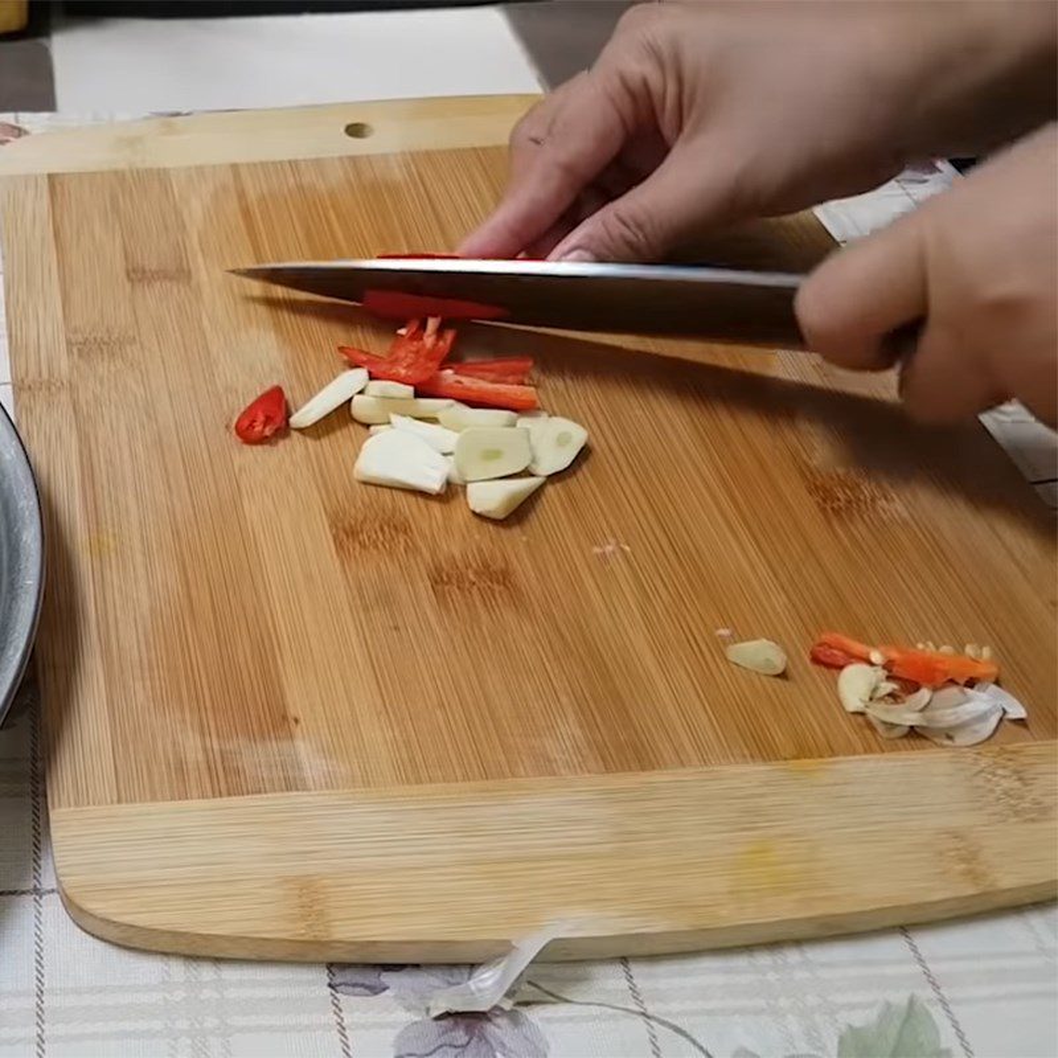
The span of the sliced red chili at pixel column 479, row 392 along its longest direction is 4.0 centimetres.
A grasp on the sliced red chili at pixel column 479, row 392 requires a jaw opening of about 0.8 centimetres.
